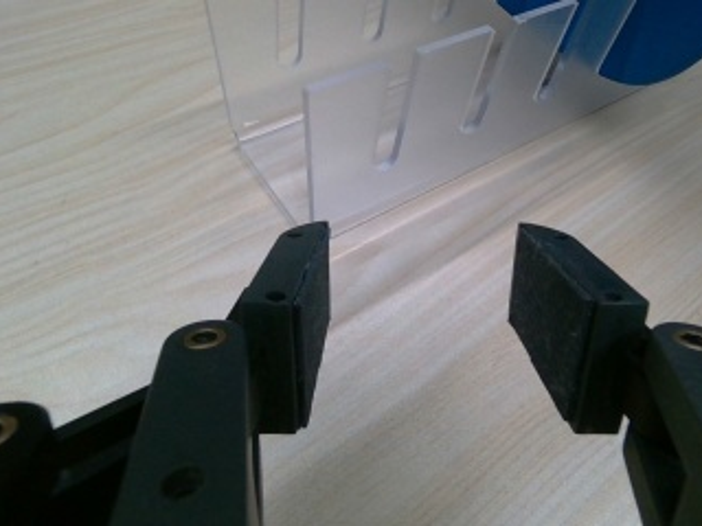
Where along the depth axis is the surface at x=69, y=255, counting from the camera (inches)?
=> 7
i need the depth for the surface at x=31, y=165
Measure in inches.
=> 8
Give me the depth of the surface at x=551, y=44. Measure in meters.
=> 0.17
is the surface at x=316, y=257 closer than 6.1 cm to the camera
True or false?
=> False
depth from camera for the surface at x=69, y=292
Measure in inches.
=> 7
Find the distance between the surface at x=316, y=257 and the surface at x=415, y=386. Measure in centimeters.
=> 7
